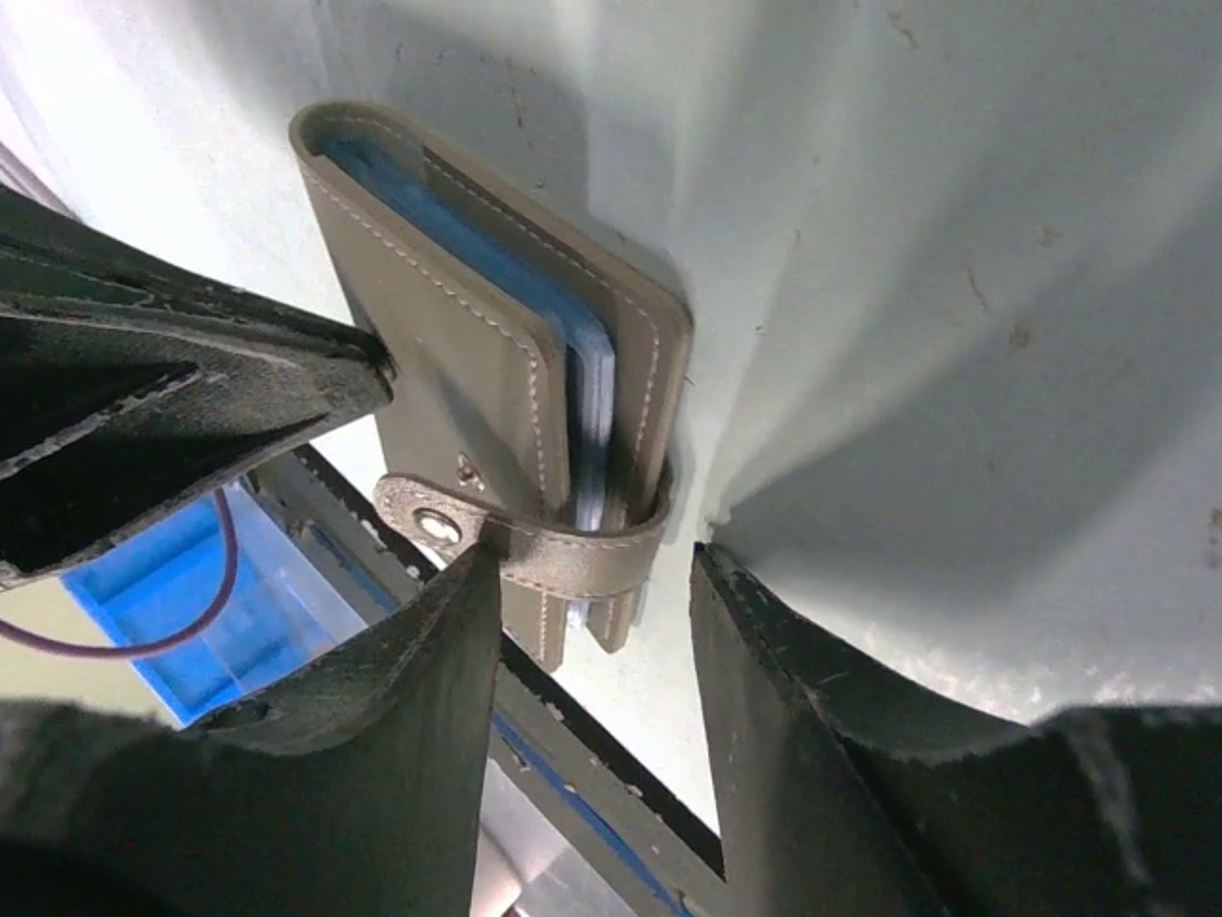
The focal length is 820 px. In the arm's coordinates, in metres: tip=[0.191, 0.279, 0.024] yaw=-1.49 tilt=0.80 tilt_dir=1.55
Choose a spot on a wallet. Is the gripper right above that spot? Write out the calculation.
Wallet: pixel (539, 339)
Spot straight below the gripper: (595, 556)
Offset right in the picture ≈ -0.007 m
Offset up in the picture ≈ 0.048 m
Picture right, in the arm's axes = (cos(yaw), sin(yaw)) = (cos(-1.49), sin(-1.49)) = (0.081, -0.997)
Picture up, in the arm's axes = (-sin(yaw), cos(yaw)) = (0.997, 0.081)
Move = offset right · picture right + offset up · picture up = -0.007 · (0.081, -0.997) + 0.048 · (0.997, 0.081) = (0.047, 0.011) m
New position = tip + move = (0.191, 0.279) + (0.047, 0.011) = (0.238, 0.290) m
Length of the move = √(0.047² + 0.011²) = 0.048 m
Lined up (within 0.02 m)? 0.048 ≥ 0.02, so no
